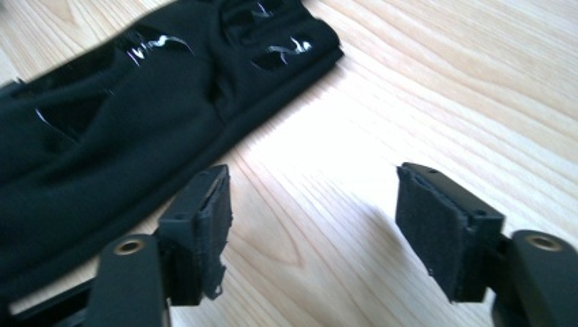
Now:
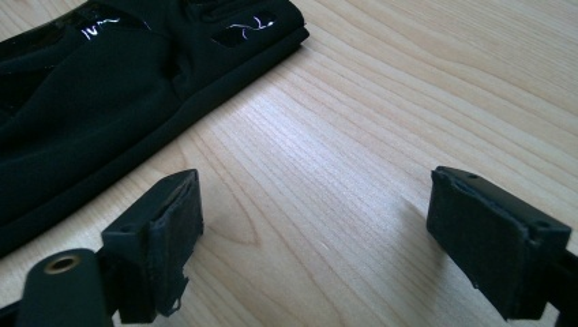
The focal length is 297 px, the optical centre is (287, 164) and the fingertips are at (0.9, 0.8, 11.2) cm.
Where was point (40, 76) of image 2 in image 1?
[97, 102]
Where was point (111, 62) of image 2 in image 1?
[160, 87]
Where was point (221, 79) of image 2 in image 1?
[260, 101]
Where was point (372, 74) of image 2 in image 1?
[406, 94]
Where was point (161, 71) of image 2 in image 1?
[205, 95]
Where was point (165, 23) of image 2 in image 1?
[207, 46]
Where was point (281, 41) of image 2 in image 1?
[317, 63]
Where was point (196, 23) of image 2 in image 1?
[237, 46]
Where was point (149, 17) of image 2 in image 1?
[191, 39]
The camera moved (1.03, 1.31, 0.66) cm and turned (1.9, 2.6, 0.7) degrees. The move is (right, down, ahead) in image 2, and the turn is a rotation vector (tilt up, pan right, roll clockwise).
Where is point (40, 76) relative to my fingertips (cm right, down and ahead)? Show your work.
Match in image 1: (97, 102)
Lens distortion: small
Corrected for the turn = (97, 102) rotated by (-1.9, -2.6, -0.7) degrees = (78, 113)
Disparity in x = 78 - 40 = 38 px
Pixels from centre = 78 - 287 = -209 px
Depth = (focal length × move right - pixels from centre × move ahead) / disparity = (297 × 1.03 - (-209) × 0.66) / 38 = (305.91 - (-137.94)) / 38 = 443.85 / 38 = 11.7 cm
Right of the camera ≈ -9.9 cm
Down from the camera ≈ -3.5 cm
From the fingertips = (right, down, depth) - fingertips = (-9.9, -3.5, 11.7) - (0.9, 0.8, 11.2) = (-10.8, -4.3, 0.5) cm
Between the fingers? no
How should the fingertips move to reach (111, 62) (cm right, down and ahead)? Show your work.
Match in image 1: (160, 87)
Lens distortion: small
Corrected for the turn = (160, 87) rotated by (-1.9, -2.6, -0.7) degrees = (144, 98)
Disparity in y = 98 - 62 = 36 px
Pixels from centre = 98 - 164 = -66 px
Depth = (focal length × move down - pixels from centre × move ahead) / disparity = (297 × 1.31 - (-66) × 0.66) / 36 = (389.07 - (-43.56)) / 36 = 432.63 / 36 = 12.0 cm
Right of the camera = (x - centre x) × depth / focal length = (111 - 287) × 12.0 / 297 = -7.1 cm
Down from the camera = (y - centre y) × depth / focal length = (62 - 164) × 12.0 / 297 = -4.1 cm
From the fingertips = (right, down, depth) - fingertips = (-7.1, -4.1, 12.0) - (0.9, 0.8, 11.2) = (-8.0, -4.9, 0.8) cm
Between the fingers? no
